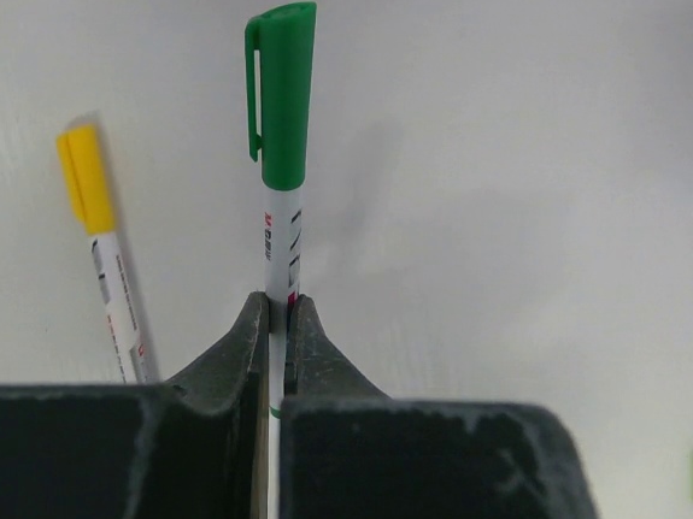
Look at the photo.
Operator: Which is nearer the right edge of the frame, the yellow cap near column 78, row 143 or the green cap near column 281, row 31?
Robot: the green cap
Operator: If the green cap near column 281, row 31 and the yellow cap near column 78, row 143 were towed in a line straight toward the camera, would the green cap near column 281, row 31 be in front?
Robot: yes
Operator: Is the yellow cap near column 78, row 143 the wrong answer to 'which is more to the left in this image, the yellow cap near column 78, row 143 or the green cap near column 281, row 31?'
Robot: no
